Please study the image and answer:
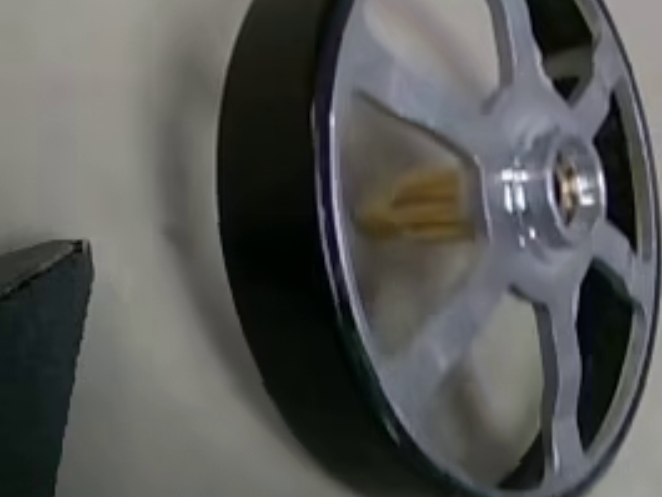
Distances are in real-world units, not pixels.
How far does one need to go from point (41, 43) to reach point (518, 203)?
6.0cm

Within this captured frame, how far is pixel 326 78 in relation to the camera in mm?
101

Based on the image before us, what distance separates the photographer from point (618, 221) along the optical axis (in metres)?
0.16

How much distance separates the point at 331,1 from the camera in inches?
4.12

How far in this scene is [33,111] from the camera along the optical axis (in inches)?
4.20

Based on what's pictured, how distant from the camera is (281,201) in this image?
10.3 cm

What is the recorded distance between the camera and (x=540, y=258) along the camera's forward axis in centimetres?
12.6

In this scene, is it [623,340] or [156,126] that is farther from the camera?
[623,340]

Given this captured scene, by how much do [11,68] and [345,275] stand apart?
0.143ft

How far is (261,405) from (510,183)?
0.04m

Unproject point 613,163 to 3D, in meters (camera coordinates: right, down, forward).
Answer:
(0.045, -0.014, 0.158)

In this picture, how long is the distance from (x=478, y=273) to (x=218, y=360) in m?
0.03

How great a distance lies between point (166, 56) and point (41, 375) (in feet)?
0.16

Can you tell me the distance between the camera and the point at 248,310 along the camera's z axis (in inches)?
4.30

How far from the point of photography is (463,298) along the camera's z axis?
0.382 feet

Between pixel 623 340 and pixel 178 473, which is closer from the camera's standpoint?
pixel 178 473

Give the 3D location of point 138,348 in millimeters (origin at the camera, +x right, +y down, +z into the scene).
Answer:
(-21, 11, 105)

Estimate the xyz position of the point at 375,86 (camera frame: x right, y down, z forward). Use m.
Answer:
(0.005, -0.018, 0.110)

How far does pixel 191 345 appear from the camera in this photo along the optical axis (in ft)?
0.36
